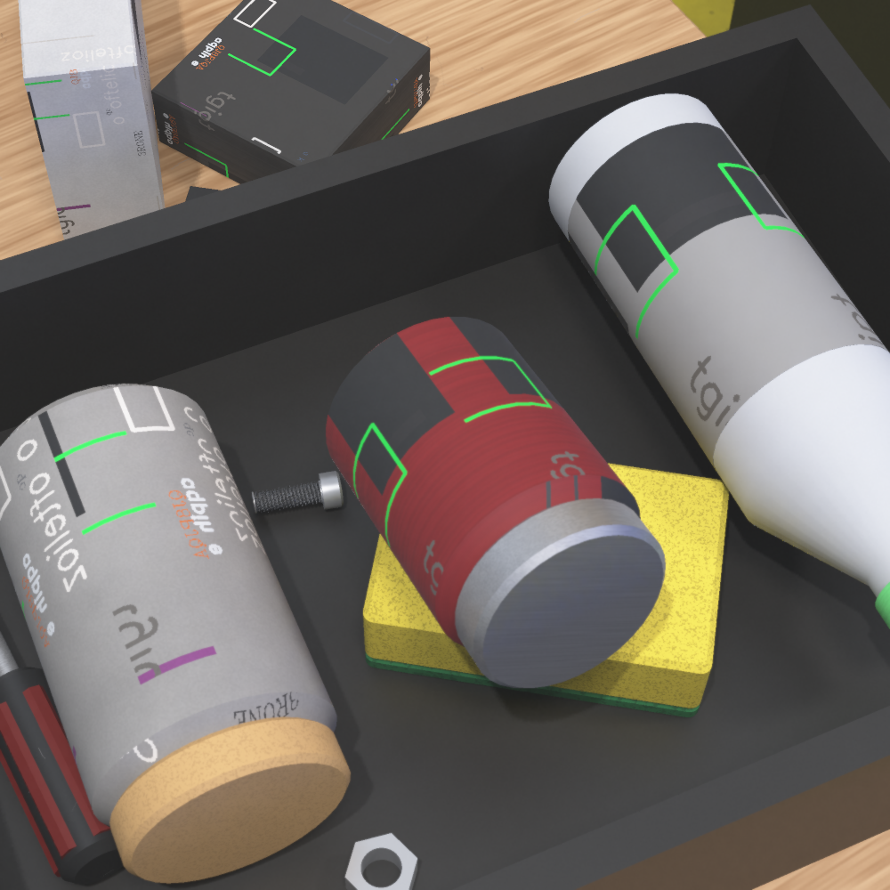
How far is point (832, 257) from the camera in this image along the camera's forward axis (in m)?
0.676

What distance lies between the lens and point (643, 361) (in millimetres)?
657

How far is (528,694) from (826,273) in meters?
0.165

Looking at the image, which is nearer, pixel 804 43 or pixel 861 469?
pixel 861 469

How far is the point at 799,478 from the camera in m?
0.549

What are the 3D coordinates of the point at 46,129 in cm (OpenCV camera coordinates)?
(-13.6, -10.8, 62.4)

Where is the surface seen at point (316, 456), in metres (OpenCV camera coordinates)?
(-0.044, 0.004, 0.634)

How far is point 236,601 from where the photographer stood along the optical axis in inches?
20.53

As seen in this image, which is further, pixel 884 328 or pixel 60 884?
pixel 884 328

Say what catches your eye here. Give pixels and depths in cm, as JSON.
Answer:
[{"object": "jar", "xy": [165, 635], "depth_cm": 50.9}, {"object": "nut", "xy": [381, 852], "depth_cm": 55.0}]

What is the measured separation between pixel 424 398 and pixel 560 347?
148mm

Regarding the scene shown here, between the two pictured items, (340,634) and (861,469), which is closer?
(861,469)

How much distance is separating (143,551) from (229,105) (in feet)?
0.742

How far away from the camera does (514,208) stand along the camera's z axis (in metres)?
0.657

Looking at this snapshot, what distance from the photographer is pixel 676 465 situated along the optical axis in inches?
24.94

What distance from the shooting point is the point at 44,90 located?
609 mm

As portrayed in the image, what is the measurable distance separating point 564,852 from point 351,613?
143mm

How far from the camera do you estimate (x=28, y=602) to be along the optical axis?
1.774 ft
